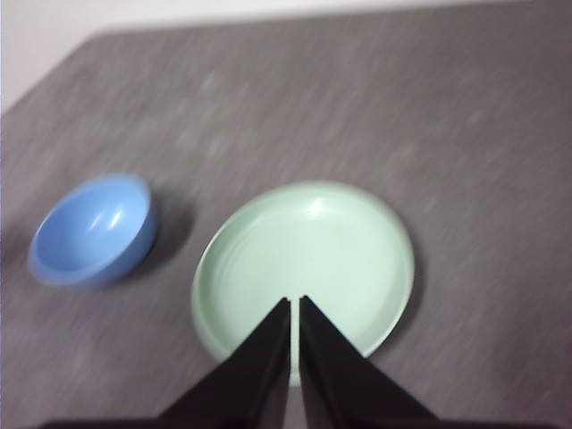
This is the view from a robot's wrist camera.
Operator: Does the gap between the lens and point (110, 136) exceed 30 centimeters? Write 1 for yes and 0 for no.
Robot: 1
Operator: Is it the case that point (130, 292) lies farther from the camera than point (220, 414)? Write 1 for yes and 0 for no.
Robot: 1
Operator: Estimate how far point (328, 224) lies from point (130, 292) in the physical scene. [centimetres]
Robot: 22.1
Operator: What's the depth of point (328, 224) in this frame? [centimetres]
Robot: 41.3
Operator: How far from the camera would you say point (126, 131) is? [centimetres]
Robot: 62.1
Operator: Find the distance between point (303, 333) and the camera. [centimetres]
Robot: 9.9
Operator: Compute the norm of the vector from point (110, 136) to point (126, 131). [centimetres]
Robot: 2.7
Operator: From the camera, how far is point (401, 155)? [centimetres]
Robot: 45.0
